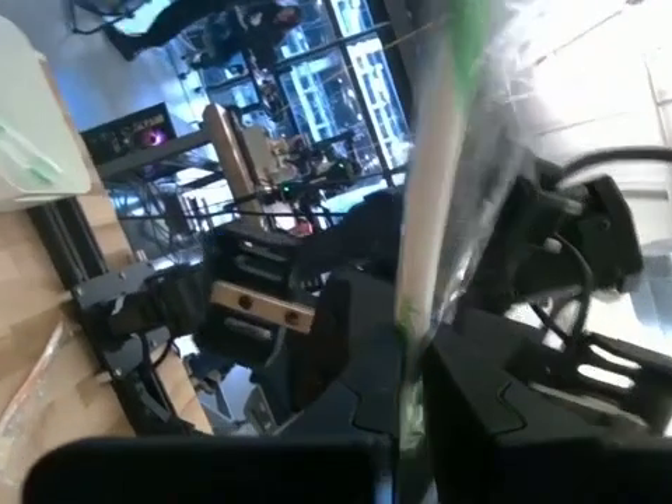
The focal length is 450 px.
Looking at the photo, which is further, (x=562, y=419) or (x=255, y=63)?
(x=255, y=63)

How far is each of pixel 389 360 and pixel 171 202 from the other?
2832mm

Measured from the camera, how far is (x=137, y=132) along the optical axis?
233.6 cm

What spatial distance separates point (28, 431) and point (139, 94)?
3453mm

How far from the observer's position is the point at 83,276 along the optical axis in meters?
0.584

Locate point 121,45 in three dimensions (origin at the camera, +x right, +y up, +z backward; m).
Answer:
(-1.552, 1.501, -3.422)

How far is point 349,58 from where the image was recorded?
404.6cm

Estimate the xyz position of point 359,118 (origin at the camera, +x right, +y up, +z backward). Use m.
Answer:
(0.213, 1.194, -4.057)

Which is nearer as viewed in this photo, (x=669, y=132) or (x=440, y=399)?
(x=440, y=399)

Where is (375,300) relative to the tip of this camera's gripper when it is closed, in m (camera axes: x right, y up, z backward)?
(-0.005, 0.003, -0.049)

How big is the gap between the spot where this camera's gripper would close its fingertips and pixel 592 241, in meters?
0.157

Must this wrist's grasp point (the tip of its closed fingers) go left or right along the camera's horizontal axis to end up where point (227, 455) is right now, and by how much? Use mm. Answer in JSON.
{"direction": "left", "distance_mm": 28}

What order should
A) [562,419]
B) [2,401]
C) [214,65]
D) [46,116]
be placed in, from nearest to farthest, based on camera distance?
[562,419], [2,401], [46,116], [214,65]

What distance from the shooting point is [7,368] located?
17.80 inches

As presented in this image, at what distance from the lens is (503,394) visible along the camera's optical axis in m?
0.067

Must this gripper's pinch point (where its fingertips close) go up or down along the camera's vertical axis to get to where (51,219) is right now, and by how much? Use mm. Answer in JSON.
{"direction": "up", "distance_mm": 59}

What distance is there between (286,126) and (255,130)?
6.308 feet

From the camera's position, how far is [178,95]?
3951mm

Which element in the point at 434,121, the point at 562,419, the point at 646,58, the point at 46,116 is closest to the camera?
the point at 562,419

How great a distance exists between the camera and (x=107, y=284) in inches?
23.83

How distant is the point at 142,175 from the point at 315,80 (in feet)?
6.871

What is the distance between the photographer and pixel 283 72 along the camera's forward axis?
398.1 cm

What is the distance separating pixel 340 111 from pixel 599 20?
82.53 inches

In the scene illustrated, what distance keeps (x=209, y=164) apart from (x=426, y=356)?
9.213 feet

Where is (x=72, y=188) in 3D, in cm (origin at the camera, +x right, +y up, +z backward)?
(-28.5, 6.9, -51.6)

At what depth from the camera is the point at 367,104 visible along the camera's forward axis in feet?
13.363

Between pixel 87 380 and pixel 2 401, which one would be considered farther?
pixel 87 380
